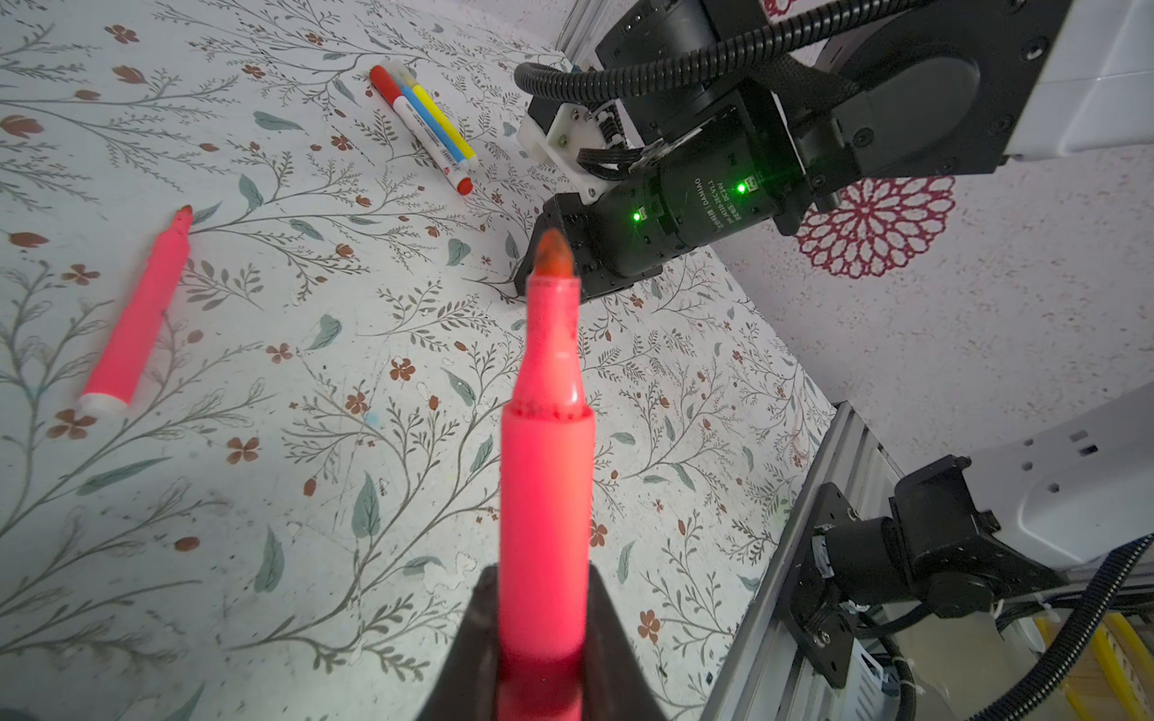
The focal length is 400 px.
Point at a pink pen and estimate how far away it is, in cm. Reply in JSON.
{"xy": [114, 379], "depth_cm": 17.9}
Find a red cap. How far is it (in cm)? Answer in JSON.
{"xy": [382, 81], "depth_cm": 38.7}
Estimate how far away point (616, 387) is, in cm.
36.7
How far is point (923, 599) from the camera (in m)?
0.314
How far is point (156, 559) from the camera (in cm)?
16.9
